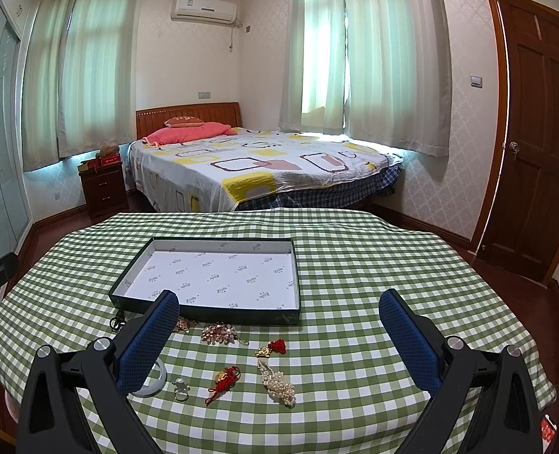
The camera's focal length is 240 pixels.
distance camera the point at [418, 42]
Approximately 112.6 centimeters
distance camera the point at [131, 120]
Approximately 199.8 centimeters
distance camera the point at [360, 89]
Approximately 161.1 centimeters
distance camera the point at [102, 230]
Approximately 61.4 centimeters
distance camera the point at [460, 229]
Approximately 143.7 centimeters
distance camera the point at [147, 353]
Approximately 7.4 centimeters
